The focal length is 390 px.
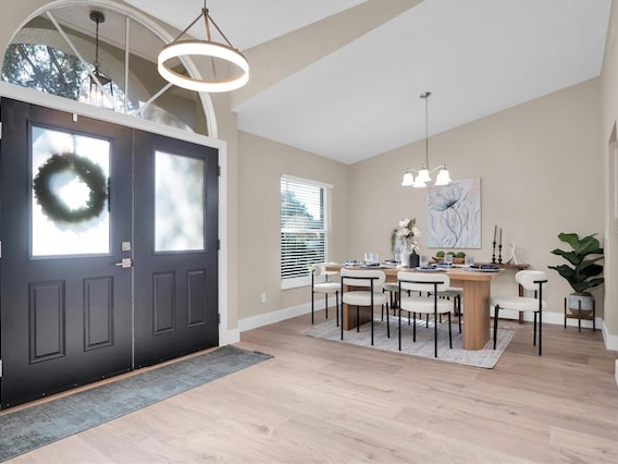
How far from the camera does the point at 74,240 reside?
307 centimetres

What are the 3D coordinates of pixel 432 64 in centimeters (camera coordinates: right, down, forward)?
(132, -179, 420)

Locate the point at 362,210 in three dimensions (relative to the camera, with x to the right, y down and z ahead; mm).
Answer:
(991, -393, 7218)

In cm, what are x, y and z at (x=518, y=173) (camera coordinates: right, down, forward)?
(301, -84, 570)

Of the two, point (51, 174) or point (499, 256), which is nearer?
point (51, 174)

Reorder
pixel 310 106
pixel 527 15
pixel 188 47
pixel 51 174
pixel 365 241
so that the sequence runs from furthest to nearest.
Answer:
pixel 365 241 → pixel 310 106 → pixel 527 15 → pixel 51 174 → pixel 188 47

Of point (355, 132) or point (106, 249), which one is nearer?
point (106, 249)

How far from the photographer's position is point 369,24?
350cm

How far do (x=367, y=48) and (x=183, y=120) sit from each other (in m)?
1.96

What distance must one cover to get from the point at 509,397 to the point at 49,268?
361 cm

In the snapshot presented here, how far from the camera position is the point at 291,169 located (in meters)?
5.88

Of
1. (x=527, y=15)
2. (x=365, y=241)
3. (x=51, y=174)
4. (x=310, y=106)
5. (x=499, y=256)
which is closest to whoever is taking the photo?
(x=51, y=174)

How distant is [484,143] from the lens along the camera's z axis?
5962 mm

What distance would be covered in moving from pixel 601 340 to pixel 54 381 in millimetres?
5516

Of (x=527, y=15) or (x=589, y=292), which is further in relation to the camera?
(x=589, y=292)

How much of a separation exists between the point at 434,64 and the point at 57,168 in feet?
12.3

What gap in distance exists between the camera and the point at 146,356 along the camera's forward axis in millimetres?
3542

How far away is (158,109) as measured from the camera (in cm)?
374

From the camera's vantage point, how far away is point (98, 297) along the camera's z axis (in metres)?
3.19

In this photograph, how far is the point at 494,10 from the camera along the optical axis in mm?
3483

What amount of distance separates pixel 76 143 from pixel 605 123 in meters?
5.39

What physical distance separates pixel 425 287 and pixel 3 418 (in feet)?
11.9

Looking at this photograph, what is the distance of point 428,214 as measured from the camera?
253 inches
